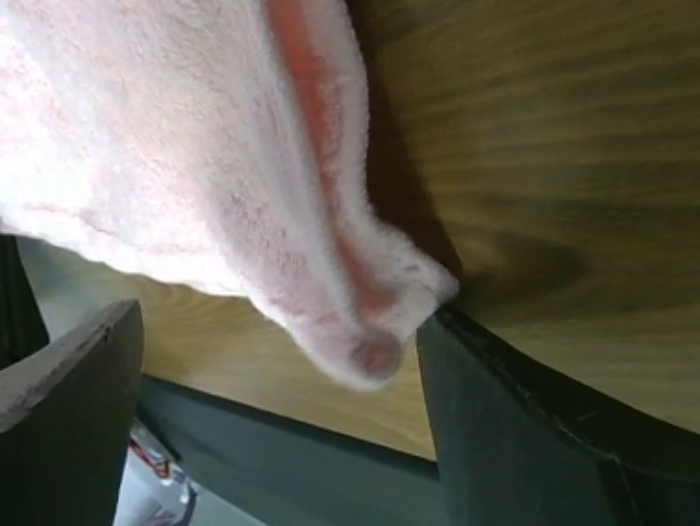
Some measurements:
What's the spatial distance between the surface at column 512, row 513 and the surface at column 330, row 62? Just about 78 millimetres.
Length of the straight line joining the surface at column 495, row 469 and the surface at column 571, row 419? 27 millimetres
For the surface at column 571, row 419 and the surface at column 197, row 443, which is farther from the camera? The surface at column 197, row 443, I'd say.
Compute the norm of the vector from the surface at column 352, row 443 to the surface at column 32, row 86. Looks like 157 millimetres.
